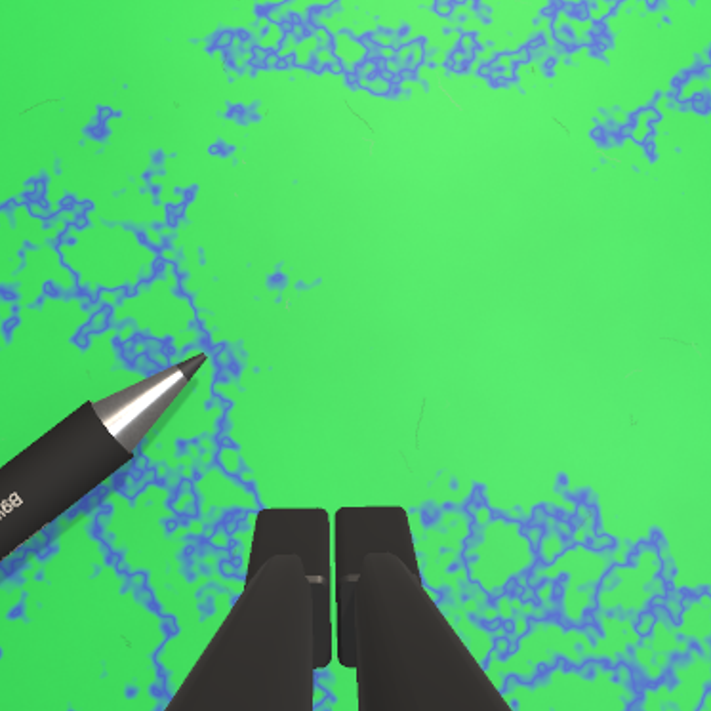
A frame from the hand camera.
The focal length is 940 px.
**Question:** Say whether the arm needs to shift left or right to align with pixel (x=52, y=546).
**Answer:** Left

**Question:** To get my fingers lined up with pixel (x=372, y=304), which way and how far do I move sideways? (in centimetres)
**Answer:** 1.1 centimetres to the right

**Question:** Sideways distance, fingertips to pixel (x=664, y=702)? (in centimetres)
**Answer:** 8.0 centimetres to the right

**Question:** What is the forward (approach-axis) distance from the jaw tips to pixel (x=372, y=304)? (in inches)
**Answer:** 4.5 inches

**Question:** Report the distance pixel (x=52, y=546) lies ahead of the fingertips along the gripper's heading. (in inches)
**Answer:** 3.5 inches

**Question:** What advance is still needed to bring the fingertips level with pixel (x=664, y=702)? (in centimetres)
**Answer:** 8.6 centimetres

